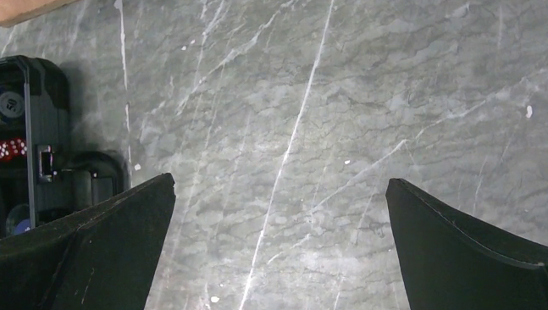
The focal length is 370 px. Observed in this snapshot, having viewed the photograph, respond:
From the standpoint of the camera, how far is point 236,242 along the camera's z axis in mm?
325

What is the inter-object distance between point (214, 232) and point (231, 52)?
6.24 inches

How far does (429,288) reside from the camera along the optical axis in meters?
0.102

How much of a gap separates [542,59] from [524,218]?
10.8cm

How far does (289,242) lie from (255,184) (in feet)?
0.184

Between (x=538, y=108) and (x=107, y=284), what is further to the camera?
(x=538, y=108)

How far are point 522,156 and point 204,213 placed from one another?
0.255m

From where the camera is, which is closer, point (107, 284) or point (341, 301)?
point (107, 284)

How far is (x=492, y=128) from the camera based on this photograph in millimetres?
246

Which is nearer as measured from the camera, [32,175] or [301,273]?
[301,273]

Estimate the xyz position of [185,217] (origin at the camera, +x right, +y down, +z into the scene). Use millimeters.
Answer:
(-81, 57, 343)

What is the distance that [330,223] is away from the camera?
0.961 feet

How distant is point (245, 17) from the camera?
31.1 centimetres

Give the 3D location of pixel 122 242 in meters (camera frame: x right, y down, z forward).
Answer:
(-0.043, 0.025, 0.108)

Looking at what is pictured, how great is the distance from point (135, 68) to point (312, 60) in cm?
17.7

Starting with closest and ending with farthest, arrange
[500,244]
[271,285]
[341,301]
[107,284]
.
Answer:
1. [500,244]
2. [107,284]
3. [341,301]
4. [271,285]

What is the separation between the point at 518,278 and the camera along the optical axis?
0.061 metres

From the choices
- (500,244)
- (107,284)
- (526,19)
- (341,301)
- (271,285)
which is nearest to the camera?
(500,244)

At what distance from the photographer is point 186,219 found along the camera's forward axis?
0.343m

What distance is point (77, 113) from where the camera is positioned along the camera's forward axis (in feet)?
1.268

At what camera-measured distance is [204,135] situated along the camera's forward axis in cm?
33.1

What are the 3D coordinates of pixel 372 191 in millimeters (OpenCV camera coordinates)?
(75, 28, 279)

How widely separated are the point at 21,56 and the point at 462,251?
1.303ft
